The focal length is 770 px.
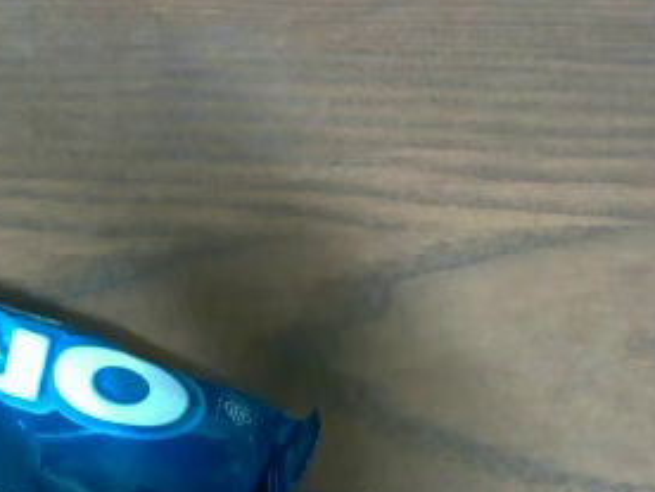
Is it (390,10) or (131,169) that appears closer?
(131,169)

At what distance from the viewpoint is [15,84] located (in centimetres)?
22.5

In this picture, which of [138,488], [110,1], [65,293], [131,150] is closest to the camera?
[138,488]

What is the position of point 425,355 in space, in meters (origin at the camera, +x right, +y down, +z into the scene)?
(0.025, 0.029, 0.211)

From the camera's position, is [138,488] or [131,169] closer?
[138,488]

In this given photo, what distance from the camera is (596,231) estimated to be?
235mm

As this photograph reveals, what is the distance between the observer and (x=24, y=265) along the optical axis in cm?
20.2

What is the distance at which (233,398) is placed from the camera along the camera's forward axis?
0.170m

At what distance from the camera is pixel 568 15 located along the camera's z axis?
26.5 centimetres

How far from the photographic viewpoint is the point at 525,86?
0.825 ft

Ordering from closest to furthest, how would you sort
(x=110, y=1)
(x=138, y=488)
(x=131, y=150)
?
(x=138, y=488), (x=131, y=150), (x=110, y=1)

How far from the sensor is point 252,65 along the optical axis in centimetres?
24.1

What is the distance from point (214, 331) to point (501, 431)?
78mm

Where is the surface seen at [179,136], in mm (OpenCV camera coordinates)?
(-44, -32, 227)

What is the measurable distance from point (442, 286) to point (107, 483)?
0.361 ft

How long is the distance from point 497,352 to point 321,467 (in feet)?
0.186

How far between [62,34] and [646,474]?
0.205 m

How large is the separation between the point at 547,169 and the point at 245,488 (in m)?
0.137

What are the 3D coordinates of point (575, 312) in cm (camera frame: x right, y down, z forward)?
(6.5, 1.8, 22.3)

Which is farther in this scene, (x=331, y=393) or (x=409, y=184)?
(x=409, y=184)

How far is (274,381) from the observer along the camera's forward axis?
0.201 m

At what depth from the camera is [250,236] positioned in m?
0.217

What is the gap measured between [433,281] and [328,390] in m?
0.043
